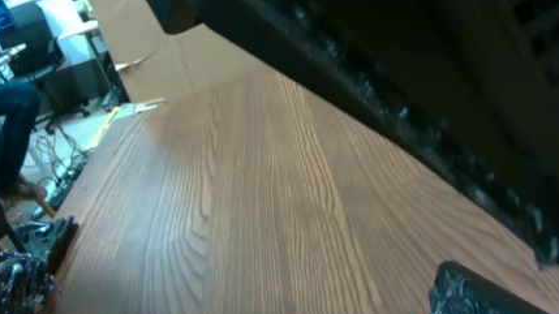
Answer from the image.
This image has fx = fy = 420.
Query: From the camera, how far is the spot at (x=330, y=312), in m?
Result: It's about 0.378m away.
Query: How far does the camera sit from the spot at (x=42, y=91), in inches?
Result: I'd estimate 130.9in.
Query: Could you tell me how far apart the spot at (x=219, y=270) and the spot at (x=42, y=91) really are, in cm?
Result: Best guess: 351.7cm.
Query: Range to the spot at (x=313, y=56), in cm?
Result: Estimated at 6.1cm.
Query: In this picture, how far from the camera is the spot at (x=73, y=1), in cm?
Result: I'd estimate 342.6cm.
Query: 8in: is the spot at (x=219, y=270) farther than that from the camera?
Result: yes
